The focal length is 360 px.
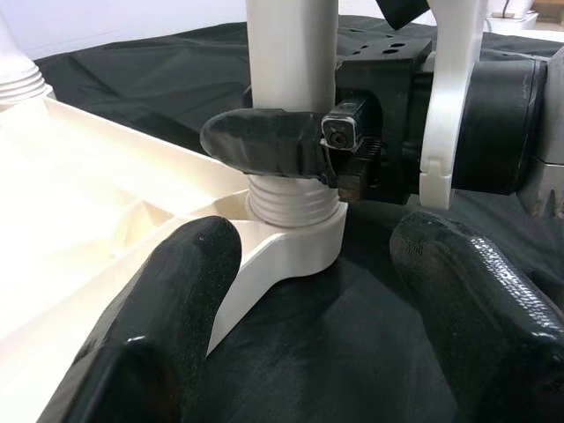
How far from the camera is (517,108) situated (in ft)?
0.349

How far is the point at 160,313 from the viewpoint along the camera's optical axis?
6.0 centimetres

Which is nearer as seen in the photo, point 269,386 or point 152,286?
point 152,286

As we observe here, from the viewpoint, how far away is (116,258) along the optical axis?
0.155 m

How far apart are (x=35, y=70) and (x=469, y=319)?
0.353m

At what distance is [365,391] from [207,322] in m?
0.094

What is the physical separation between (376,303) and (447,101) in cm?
10.5

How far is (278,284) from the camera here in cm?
18.5

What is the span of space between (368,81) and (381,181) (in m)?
0.035

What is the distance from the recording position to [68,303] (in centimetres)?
12.6

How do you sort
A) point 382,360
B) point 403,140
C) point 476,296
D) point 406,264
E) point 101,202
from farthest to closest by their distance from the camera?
point 101,202 → point 382,360 → point 403,140 → point 406,264 → point 476,296

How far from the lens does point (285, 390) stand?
141 millimetres

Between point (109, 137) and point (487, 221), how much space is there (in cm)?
24.3

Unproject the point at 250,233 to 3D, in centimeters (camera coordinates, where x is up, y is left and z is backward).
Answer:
(-1.0, 1.7, -16.3)

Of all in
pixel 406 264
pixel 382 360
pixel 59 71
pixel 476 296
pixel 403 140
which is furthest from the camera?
pixel 59 71

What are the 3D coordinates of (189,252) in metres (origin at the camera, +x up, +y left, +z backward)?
(-0.009, 0.021, -0.075)

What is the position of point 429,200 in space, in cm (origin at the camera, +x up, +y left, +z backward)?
(0.4, -4.6, -11.5)

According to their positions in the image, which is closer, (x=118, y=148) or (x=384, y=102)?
(x=384, y=102)

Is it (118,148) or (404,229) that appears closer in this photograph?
(404,229)

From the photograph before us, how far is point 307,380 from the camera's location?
0.474 feet

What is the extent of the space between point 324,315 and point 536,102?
118 millimetres

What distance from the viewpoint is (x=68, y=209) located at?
21.5 centimetres

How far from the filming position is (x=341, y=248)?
201mm
